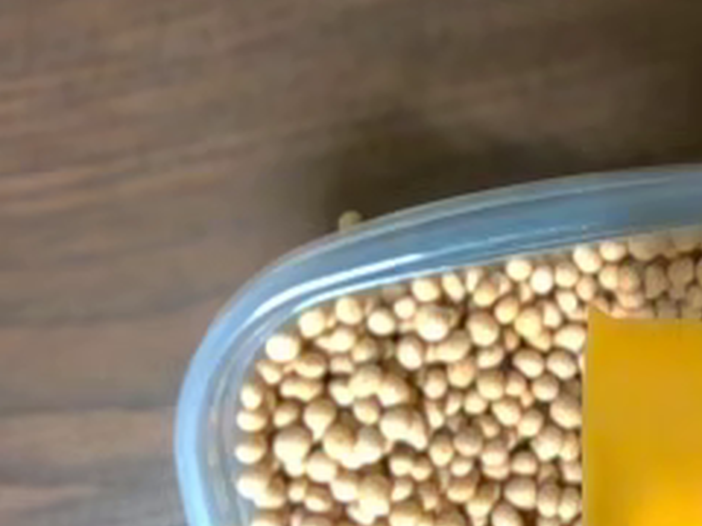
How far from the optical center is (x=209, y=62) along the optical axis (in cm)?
26.6

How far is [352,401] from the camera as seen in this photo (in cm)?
20.8

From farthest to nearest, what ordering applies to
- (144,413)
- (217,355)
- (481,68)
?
(144,413)
(481,68)
(217,355)

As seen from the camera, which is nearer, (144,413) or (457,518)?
(457,518)

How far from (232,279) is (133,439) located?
5.4 cm

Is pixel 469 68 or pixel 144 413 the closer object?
pixel 469 68

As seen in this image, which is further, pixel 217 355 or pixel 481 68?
pixel 481 68

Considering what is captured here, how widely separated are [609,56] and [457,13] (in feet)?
0.136

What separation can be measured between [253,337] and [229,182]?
77 mm

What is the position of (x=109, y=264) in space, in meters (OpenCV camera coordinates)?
(-0.062, 0.001, 0.276)

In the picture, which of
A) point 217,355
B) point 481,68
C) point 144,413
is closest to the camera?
point 217,355

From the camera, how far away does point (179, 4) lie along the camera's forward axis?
266 mm

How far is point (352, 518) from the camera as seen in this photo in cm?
21.1

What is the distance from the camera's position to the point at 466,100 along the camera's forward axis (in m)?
0.254

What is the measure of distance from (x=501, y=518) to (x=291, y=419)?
0.053 m

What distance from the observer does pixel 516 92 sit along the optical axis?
0.251 metres

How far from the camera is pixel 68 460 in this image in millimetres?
284

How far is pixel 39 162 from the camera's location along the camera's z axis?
0.277 metres

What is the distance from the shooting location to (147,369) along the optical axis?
277mm

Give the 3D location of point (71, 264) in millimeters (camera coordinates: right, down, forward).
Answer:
(-72, 1, 278)

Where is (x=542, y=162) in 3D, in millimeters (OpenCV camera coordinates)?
(51, -27, 251)

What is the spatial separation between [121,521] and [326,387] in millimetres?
104

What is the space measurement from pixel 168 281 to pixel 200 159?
1.35 inches
